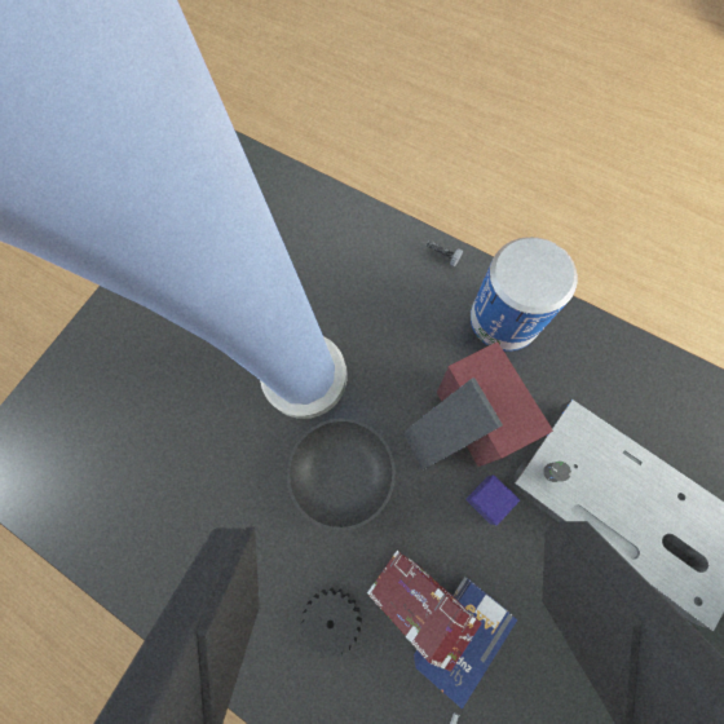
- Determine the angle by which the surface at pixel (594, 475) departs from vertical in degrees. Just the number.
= 90
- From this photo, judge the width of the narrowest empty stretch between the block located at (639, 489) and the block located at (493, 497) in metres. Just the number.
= 0.009
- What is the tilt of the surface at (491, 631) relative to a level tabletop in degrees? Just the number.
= 0
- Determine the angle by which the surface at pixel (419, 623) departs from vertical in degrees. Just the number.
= 51
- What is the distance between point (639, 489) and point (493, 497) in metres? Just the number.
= 0.132
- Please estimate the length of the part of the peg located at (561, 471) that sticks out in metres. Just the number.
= 0.021
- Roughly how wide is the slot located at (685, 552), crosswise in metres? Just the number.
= 0.015
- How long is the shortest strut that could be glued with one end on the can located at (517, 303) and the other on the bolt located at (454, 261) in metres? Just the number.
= 0.044
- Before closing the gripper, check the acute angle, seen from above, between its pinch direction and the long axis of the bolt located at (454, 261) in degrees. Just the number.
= 33
